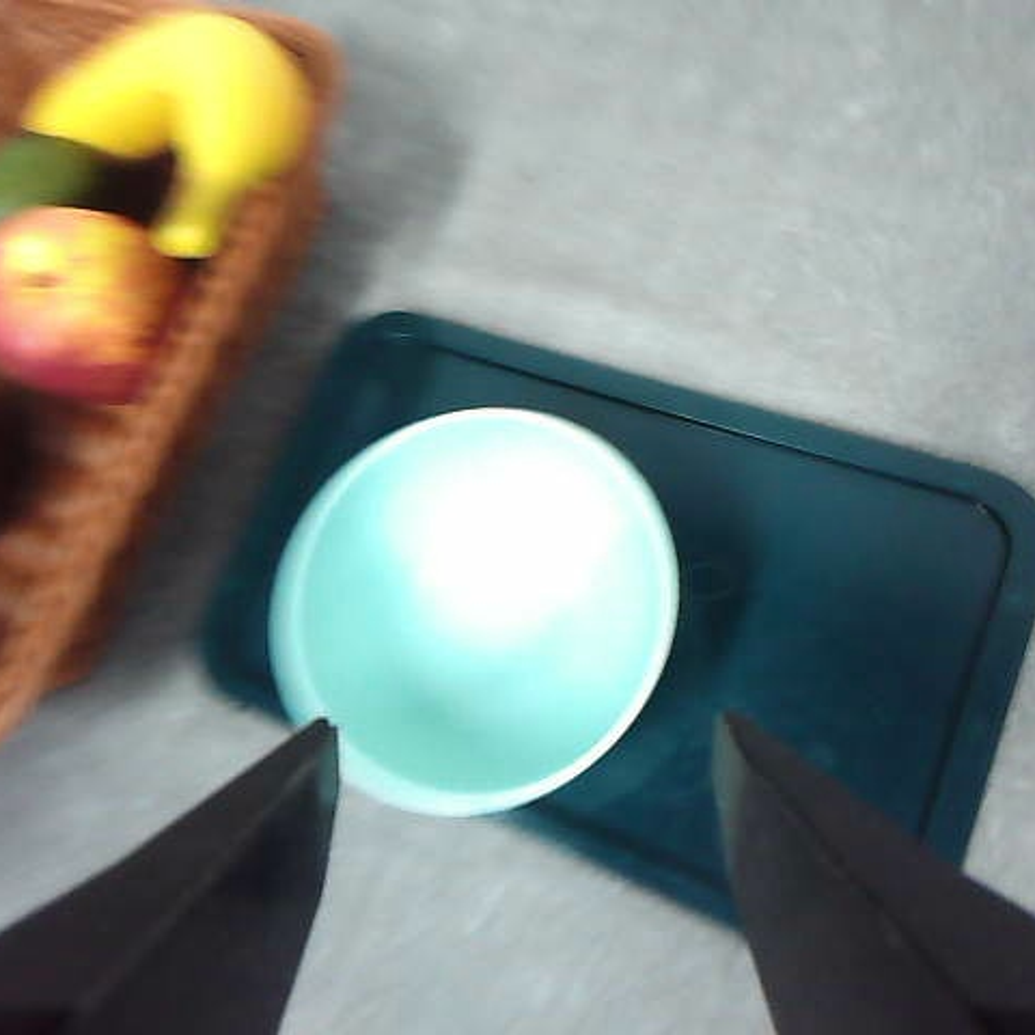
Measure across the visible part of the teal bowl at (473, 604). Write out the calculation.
True size ≈ 12.0 cm
Edges: (349, 461), (602, 752)
Apparent size = √((602 - 349)² + (752 - 461)²) = 386 px
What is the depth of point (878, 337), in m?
0.34
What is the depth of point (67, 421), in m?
0.40
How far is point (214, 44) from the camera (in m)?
0.33
